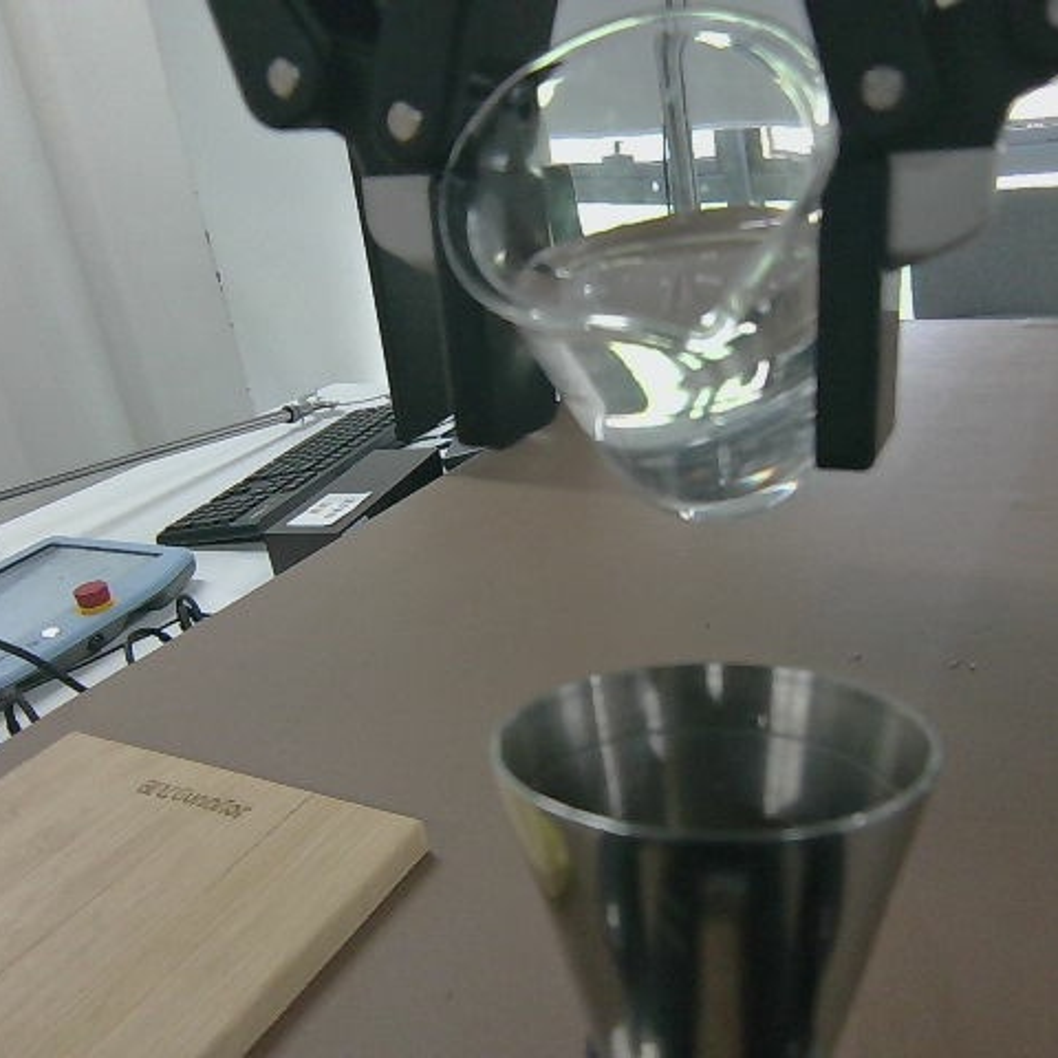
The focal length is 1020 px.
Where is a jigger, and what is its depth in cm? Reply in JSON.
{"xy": [717, 816], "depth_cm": 25.0}
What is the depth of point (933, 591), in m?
0.630
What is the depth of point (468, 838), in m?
0.466
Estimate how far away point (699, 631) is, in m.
0.617
